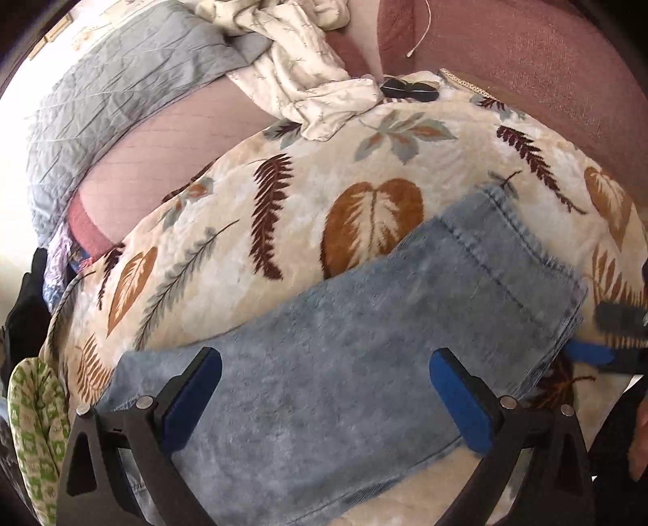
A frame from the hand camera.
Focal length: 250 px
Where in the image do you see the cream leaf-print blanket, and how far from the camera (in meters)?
<364, 170>, 0.294 meters

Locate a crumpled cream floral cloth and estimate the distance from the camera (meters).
<299, 73>, 0.354 meters

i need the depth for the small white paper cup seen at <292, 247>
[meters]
This photo doesn't show any small white paper cup.

